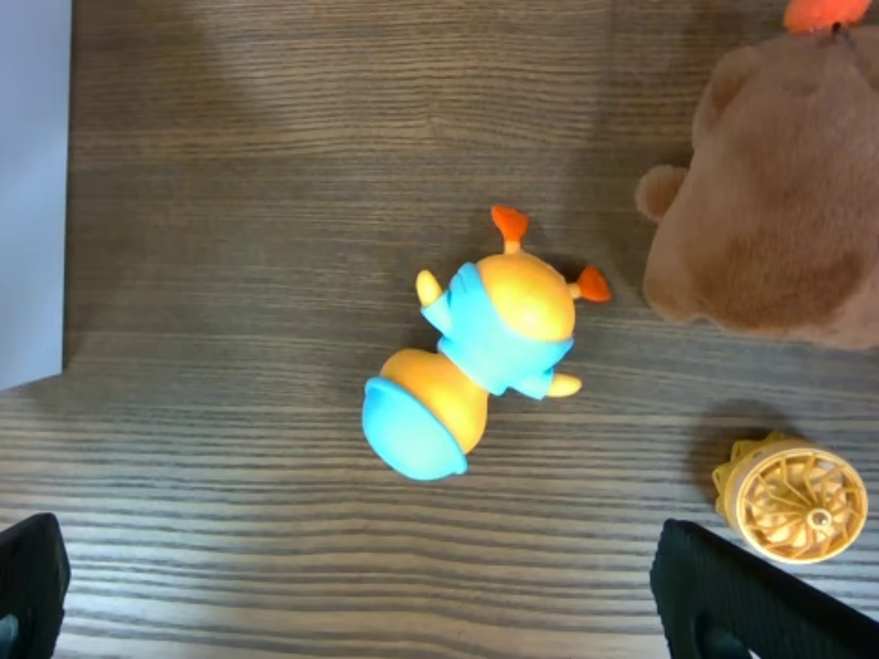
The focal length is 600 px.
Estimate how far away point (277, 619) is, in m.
0.299
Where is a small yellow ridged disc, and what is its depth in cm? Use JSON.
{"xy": [792, 502], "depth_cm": 24.0}
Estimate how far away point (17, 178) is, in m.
0.246
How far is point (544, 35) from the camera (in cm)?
25.6
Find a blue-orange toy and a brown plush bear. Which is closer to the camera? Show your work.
Blue-orange toy: pixel (502, 313), depth ≈ 22.4 cm
Brown plush bear: pixel (803, 249), depth ≈ 18.1 cm
Depths: 18.1 < 22.4
Closer to the camera: brown plush bear
